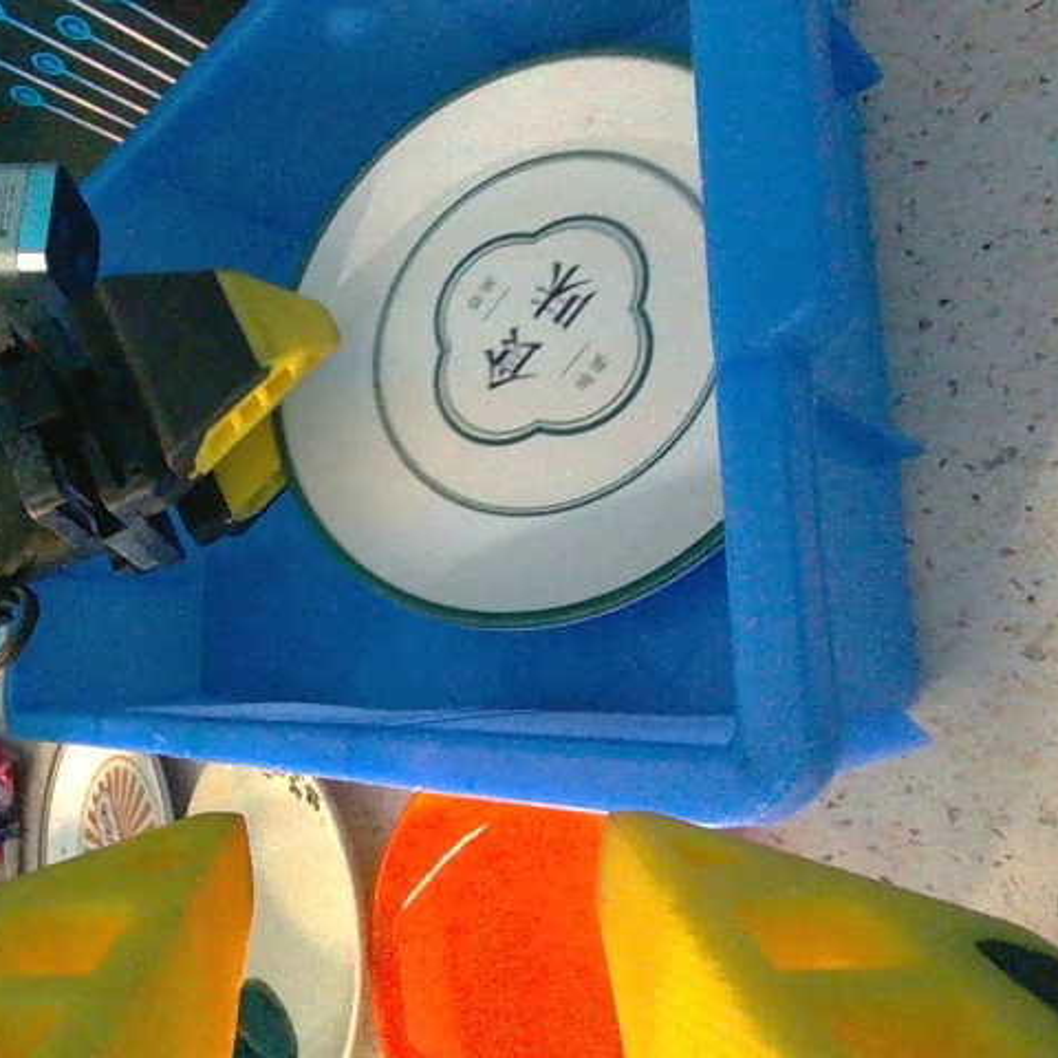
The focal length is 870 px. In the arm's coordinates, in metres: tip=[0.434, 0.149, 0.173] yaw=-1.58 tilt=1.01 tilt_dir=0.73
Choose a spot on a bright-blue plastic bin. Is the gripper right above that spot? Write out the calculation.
Bright-blue plastic bin: pixel (243, 142)
Going straight down, the gripper lands at: (716, 815)
Gap right in the image ≈ -0.187 m
Gap up in the image ≈ 0.238 m
Image right, in the arm's axes = (cos(yaw), sin(yaw)) = (cos(-1.58), sin(-1.58)) = (-0.009, -1.000)
Image up, in the arm's axes = (-sin(yaw), cos(yaw)) = (1.000, -0.009)
Move = gap right × image right + gap up × image up = -0.187 × (-0.009, -1.000) + 0.238 × (1.000, -0.009) = (0.240, 0.185) m
Target = tip + move = (0.434, 0.149) + (0.240, 0.185) = (0.674, 0.334) m
Length of the move = √(0.240² + 0.185²) = 0.303 m
Lined up (within 0.02 m)? 0.303 ≥ 0.02, so no
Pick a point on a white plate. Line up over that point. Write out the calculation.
White plate: pixel (503, 452)
Going straight down, the gripper lands at: (716, 815)
Gap right in the image ≈ -0.094 m
Gap up in the image ≈ 0.096 m
Image right, in the arm's axes = (cos(yaw), sin(yaw)) = (cos(-1.58), sin(-1.58)) = (-0.009, -1.000)
Image up, in the arm's axes = (-sin(yaw), cos(yaw)) = (1.000, -0.009)
Move = gap right × image right + gap up × image up = -0.094 × (-0.009, -1.000) + 0.096 × (1.000, -0.009) = (0.097, 0.093) m
Target = tip + move = (0.434, 0.149) + (0.097, 0.093) = (0.531, 0.242) m
Length of the move = √(0.097² + 0.093²) = 0.134 m
Lined up before moving (within 0.02 m)? 0.134 ≥ 0.02, so no
